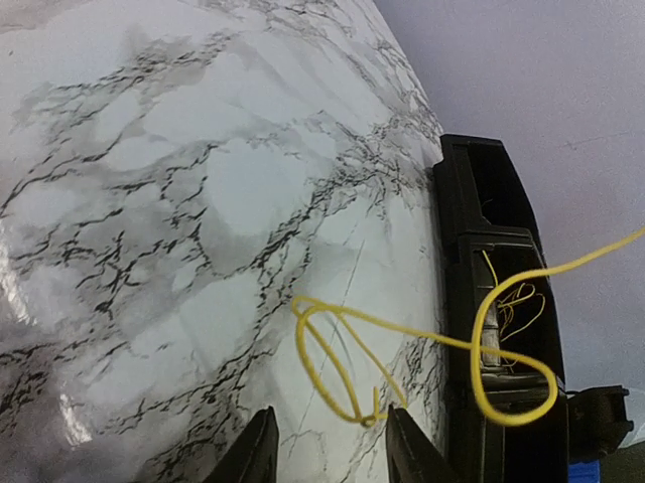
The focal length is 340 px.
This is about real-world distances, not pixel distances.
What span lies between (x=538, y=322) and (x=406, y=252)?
0.215m

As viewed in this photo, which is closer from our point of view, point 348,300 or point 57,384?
point 57,384

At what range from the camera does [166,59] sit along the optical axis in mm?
120

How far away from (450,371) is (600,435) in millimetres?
242

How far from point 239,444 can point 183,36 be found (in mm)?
166

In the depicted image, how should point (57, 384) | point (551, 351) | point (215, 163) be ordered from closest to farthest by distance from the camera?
point (57, 384) < point (215, 163) < point (551, 351)

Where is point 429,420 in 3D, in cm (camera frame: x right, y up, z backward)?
(6.7, -11.3, -19.8)

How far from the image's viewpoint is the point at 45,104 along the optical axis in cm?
7.7

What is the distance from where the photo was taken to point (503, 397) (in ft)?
0.617

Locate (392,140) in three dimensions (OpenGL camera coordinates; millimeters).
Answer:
(55, 93, -280)

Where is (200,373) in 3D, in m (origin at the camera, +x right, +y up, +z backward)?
(-0.041, -0.040, -0.099)

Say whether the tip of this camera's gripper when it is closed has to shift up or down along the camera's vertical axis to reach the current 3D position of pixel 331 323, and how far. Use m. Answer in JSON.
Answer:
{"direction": "up", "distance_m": 0.019}

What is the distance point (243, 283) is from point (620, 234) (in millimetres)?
550

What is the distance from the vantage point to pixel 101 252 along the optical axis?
0.281 feet

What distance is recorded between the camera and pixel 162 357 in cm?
9.1

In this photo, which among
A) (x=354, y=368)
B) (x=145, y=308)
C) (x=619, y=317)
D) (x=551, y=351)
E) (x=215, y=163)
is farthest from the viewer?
(x=619, y=317)

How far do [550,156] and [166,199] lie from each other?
0.514m

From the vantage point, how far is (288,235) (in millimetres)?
150

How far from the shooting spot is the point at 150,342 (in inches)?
3.54

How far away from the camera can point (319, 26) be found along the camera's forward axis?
245 mm

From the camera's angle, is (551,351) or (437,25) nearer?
(551,351)

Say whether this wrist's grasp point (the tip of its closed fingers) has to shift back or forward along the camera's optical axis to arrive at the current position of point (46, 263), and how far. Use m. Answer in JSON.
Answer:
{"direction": "back", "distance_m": 0.021}

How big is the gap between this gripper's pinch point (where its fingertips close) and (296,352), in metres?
0.044

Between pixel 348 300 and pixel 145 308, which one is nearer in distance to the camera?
pixel 145 308

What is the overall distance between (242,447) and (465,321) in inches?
7.92

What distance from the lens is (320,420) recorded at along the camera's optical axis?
13.2cm

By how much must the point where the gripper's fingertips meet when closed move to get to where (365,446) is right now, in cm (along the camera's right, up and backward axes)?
(1.7, -4.3, -5.3)
